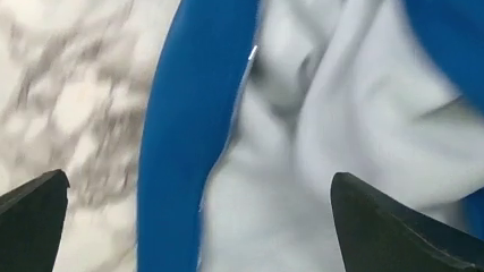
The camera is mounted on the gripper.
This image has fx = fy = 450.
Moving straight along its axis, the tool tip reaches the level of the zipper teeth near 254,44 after sixteen centimetres.
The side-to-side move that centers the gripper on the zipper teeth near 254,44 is three centimetres right.
